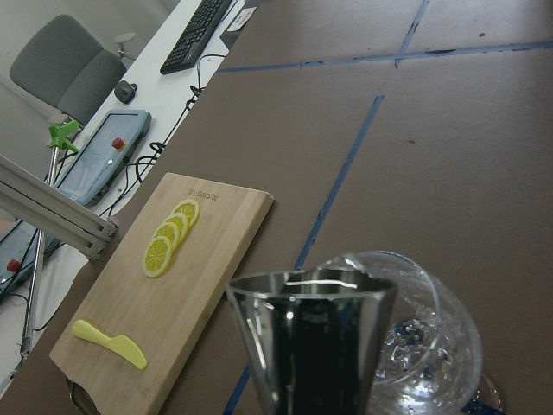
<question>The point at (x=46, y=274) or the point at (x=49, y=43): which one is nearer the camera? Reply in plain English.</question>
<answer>It looks like the point at (x=46, y=274) is nearer.</answer>
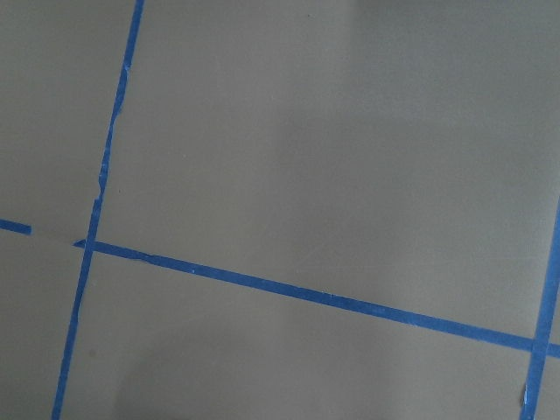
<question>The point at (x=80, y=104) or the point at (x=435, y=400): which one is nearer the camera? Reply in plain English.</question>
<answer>It looks like the point at (x=435, y=400) is nearer.</answer>
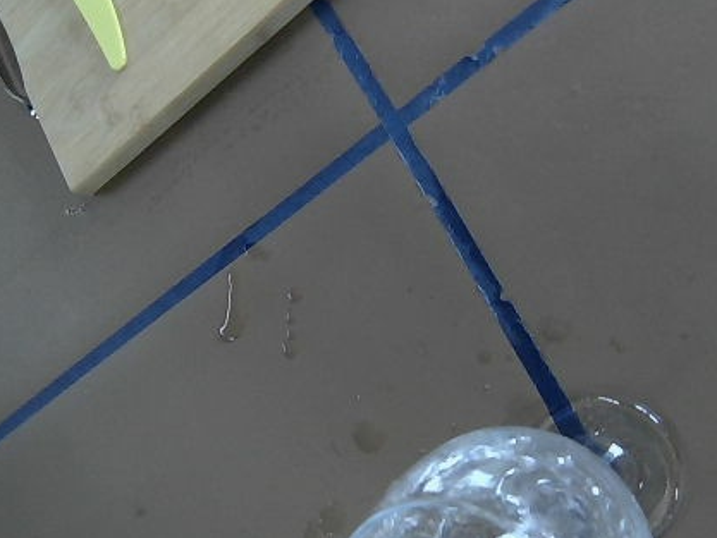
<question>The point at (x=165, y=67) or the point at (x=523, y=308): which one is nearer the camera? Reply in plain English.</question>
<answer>It looks like the point at (x=523, y=308) is nearer.</answer>
